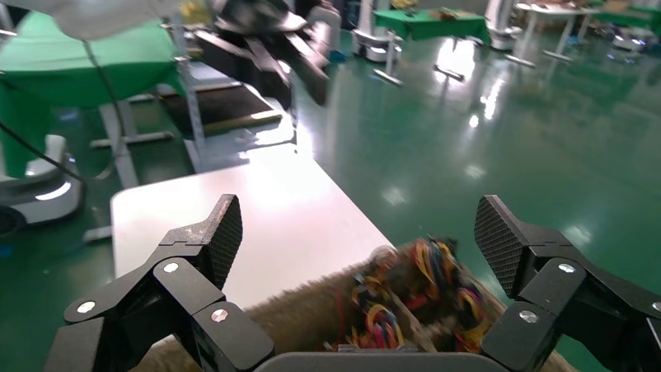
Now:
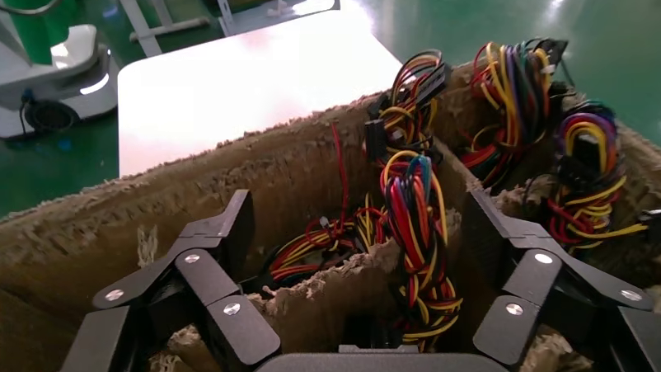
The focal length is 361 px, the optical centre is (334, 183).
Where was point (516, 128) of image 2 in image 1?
[435, 288]
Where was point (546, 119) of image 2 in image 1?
[450, 285]
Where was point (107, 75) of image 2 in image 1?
[68, 183]
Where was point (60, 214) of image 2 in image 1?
[176, 348]
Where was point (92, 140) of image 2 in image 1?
[36, 247]
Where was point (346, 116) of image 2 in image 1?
[342, 280]
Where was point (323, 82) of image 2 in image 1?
[294, 217]
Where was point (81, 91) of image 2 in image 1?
[36, 198]
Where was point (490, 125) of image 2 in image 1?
[422, 281]
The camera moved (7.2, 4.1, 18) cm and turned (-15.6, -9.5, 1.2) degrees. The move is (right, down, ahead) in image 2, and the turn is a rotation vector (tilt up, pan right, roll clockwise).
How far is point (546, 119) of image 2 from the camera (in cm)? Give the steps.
Same point in image 1: (450, 285)
Lens distortion: small
With the camera's turn undone = (450, 285) rotated by (15.6, 9.5, -1.2) degrees = (516, 184)
Shift in y = 184 - 119 = 65 px
Pixels from centre = 184 - 183 = 1 px
Depth = (focal length * move down - pixels from centre * move ahead) / shift = (361 * 4.1 - 1 * 18) / 65 = (1480.1 - 18) / 65 = 1462.1 / 65 = 22.5 cm
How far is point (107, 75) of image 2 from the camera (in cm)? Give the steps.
Same point in image 1: (68, 183)
Lens distortion: small
With the camera's turn undone = (68, 183) rotated by (15.6, 9.5, -1.2) degrees = (143, 92)
Shift in x = 143 - 107 = 36 px
Pixels from centre = 143 - 334 = -191 px
Depth = (focal length * move right - pixels from centre * move ahead) / shift = (361 * 7.2 - (-191) * 18) / 36 = (2599.2 - (-3438)) / 36 = 6037.2 / 36 = 167.7 cm
